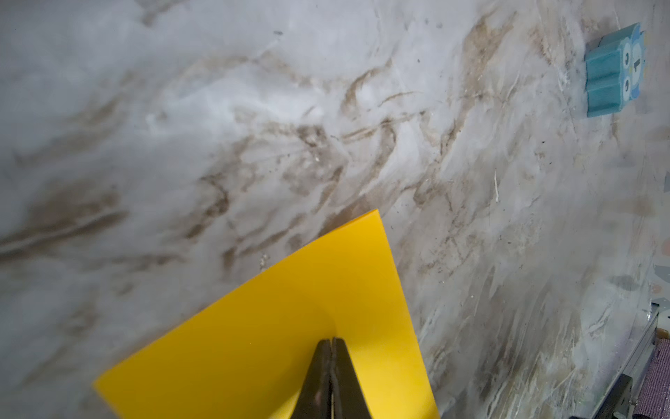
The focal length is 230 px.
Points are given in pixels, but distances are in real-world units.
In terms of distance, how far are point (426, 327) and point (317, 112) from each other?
11.4 centimetres

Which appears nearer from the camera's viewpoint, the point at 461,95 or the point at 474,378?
the point at 461,95

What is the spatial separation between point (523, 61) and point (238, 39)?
17.0cm

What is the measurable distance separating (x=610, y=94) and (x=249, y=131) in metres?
0.28

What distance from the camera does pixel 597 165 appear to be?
0.734 ft

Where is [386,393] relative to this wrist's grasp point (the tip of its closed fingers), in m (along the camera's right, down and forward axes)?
(0.028, 0.028, 0.021)

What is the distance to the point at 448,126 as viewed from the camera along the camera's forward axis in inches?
4.70

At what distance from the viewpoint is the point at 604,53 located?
0.593 ft

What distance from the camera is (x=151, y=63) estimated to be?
62mm

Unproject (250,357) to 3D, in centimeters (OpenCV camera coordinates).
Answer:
(-2.8, 4.4, 8.2)

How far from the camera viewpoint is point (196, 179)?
0.07 meters

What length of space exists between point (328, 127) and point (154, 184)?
58mm

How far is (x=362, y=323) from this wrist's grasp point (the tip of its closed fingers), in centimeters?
2.0

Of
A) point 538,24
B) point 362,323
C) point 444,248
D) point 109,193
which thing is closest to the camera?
point 109,193

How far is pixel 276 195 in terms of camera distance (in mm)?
81

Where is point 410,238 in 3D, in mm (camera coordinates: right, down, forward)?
(39, 8, 114)

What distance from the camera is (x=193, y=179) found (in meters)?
0.07

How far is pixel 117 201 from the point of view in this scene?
0.06m

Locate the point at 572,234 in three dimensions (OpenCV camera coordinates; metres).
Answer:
(0.217, 0.011, 0.210)

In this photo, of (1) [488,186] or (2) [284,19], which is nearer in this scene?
(2) [284,19]

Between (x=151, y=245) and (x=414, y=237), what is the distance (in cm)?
10.4

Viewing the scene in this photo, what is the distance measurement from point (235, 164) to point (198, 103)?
0.060 feet

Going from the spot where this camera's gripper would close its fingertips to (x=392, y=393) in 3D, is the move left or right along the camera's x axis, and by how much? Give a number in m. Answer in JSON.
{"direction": "right", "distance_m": 0.031}

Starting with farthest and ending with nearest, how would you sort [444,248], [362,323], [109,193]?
[444,248], [362,323], [109,193]

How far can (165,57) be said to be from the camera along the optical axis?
0.06m

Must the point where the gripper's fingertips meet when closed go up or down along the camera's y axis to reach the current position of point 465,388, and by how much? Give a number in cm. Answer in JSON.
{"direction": "down", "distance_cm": 5.0}

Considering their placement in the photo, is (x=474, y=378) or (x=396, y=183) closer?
(x=396, y=183)
